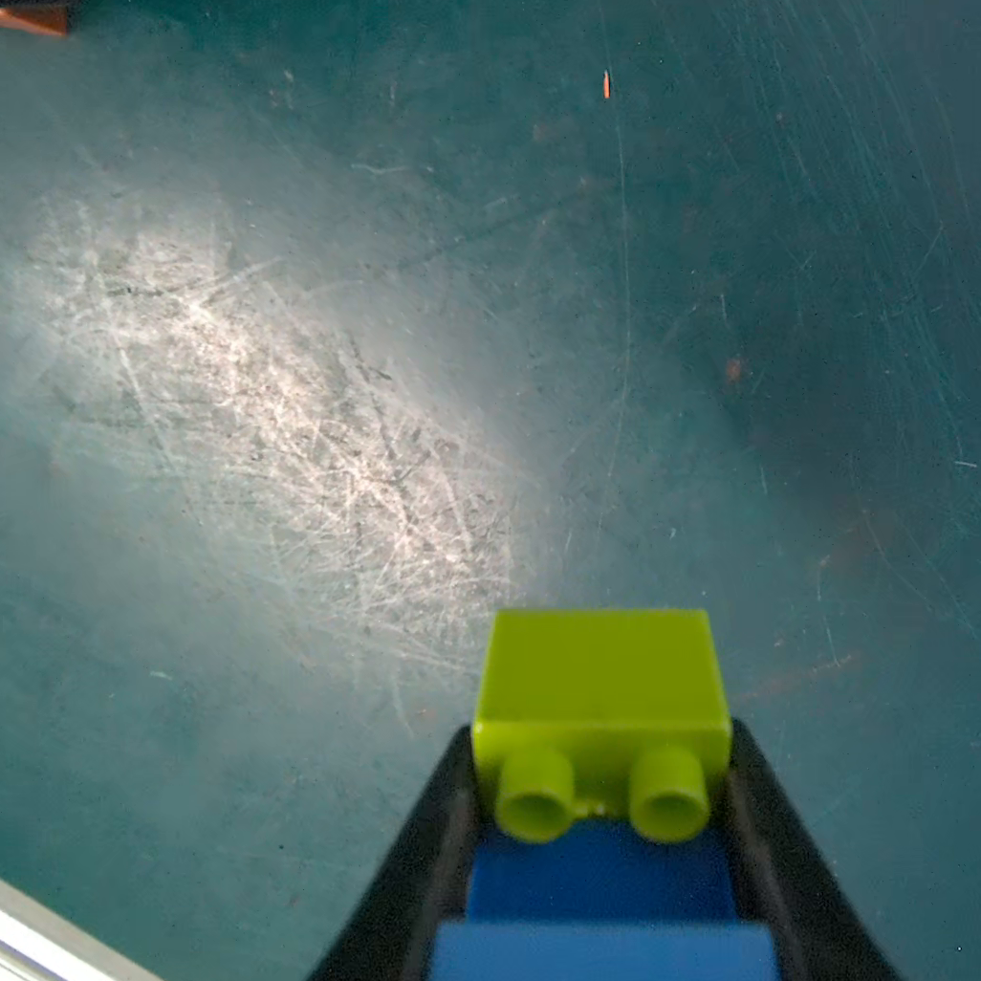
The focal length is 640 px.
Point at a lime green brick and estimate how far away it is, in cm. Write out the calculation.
Pixel: (602, 730)
Edges: (473, 726), (730, 726)
Apparent size = 730 - 473 = 257 px
True size ≈ 3.2 cm
Depth = focal length × true size / apparent size = 640 × 3.2 / 257 = 8.0 cm
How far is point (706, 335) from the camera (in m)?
0.185
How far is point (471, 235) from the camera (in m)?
0.175
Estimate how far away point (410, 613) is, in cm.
20.1
